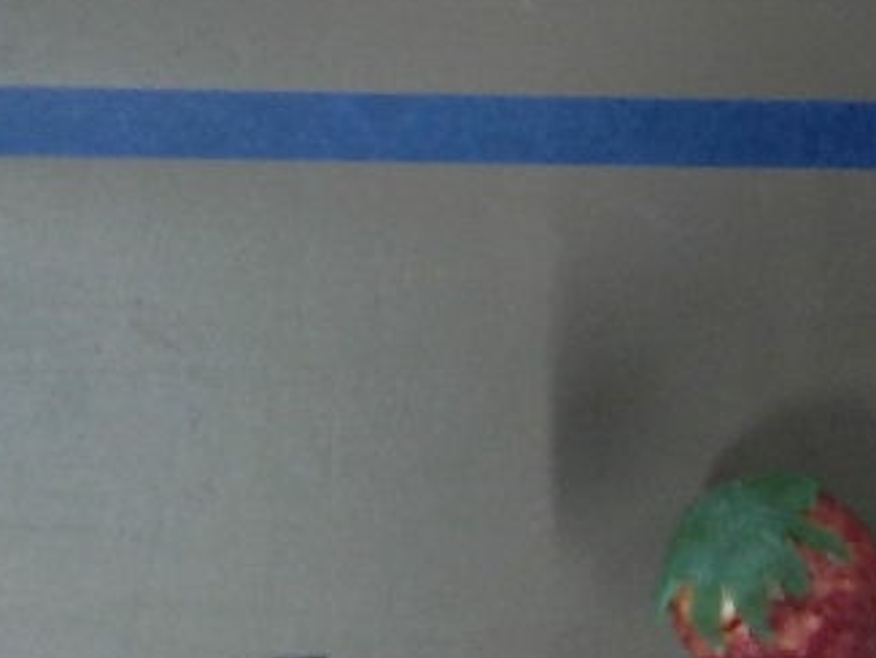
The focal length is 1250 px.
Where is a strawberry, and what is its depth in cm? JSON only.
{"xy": [774, 575], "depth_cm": 16.4}
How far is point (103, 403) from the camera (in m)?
0.187
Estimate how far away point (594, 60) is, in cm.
17.9
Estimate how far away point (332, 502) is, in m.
0.190
